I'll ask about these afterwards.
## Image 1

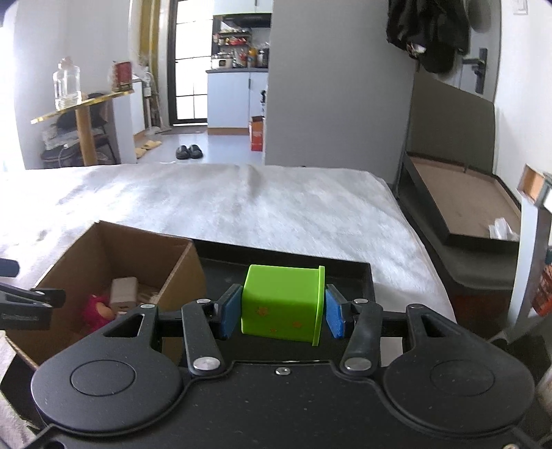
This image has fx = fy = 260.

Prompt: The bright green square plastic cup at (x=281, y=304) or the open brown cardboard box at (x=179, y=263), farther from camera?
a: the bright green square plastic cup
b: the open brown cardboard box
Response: b

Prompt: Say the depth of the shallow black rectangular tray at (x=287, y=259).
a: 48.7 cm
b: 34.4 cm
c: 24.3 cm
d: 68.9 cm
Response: b

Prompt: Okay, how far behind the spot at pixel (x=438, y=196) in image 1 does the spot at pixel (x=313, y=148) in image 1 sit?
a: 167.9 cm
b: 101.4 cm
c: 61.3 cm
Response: b

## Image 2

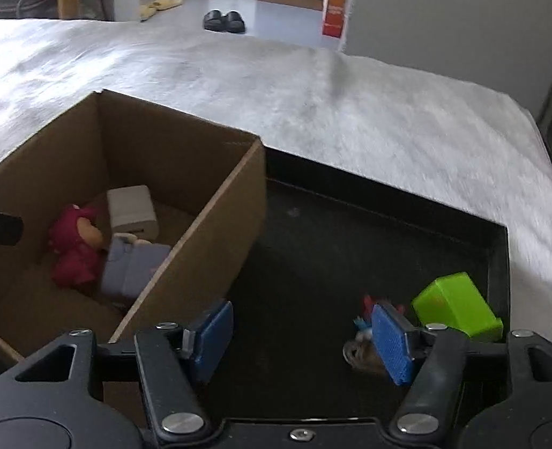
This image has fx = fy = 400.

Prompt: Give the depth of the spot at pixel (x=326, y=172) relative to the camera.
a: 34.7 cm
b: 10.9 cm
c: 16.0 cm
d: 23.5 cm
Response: a

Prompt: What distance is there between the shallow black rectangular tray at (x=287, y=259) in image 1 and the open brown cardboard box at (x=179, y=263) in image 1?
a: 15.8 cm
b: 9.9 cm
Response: a

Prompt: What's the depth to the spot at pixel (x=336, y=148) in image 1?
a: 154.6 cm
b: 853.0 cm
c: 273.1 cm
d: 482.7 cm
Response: a

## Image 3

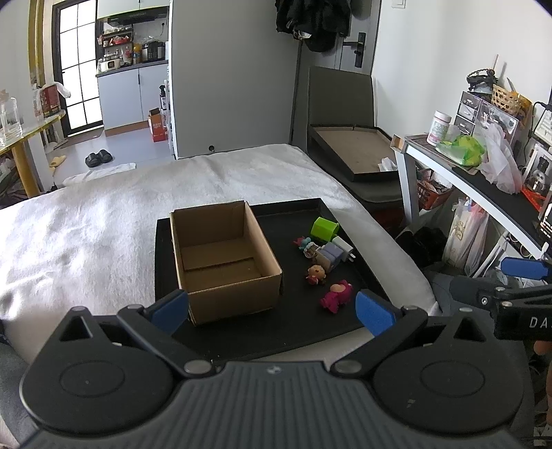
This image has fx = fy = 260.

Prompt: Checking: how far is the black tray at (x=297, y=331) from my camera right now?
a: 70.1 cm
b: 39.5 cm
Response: b

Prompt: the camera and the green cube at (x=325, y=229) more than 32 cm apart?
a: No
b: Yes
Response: b

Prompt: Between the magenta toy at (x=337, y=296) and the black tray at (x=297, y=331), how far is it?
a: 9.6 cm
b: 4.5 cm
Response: a

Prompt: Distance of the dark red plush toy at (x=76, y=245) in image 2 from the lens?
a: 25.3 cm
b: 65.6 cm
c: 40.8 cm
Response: a

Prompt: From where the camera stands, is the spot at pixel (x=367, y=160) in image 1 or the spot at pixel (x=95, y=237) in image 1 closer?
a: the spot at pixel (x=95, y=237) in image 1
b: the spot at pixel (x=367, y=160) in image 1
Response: a

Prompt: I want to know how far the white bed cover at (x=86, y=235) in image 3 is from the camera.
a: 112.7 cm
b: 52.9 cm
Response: b

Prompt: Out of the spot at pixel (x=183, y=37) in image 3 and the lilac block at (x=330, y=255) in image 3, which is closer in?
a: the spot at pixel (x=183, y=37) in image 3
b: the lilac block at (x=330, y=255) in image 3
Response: b

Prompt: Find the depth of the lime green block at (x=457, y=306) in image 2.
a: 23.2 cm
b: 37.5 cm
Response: a

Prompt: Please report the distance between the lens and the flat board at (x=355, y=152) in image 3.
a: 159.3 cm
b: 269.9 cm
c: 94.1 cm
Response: c

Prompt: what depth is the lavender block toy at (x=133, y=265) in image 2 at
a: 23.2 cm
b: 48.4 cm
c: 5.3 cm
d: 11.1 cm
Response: a

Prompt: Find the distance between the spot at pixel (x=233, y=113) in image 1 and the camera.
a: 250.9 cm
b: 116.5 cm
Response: a

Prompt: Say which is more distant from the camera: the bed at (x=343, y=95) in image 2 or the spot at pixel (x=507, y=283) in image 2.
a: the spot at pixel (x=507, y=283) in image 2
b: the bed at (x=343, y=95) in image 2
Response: b

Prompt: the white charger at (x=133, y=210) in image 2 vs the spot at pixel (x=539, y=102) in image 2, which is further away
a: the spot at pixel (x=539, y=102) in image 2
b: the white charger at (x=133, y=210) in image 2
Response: a

